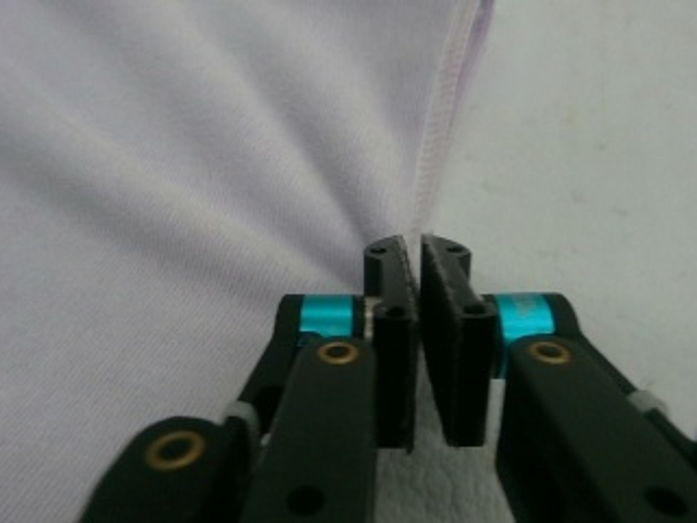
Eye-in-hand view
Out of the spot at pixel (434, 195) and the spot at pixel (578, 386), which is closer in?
the spot at pixel (578, 386)
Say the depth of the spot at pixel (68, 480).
about 9.8 cm
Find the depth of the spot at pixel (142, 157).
about 13.2 cm
